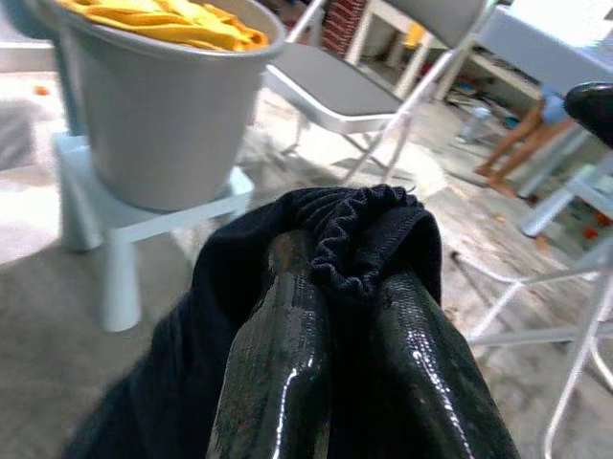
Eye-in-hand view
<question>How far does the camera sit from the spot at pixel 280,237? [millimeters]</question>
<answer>87 millimetres.</answer>
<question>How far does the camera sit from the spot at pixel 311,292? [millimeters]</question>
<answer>64 millimetres.</answer>
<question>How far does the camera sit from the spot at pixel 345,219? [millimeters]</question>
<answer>75 millimetres.</answer>
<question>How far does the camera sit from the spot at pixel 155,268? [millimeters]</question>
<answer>949 millimetres.</answer>
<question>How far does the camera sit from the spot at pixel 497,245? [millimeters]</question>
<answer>1509 millimetres.</answer>
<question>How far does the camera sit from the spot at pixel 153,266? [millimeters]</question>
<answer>949 millimetres.</answer>
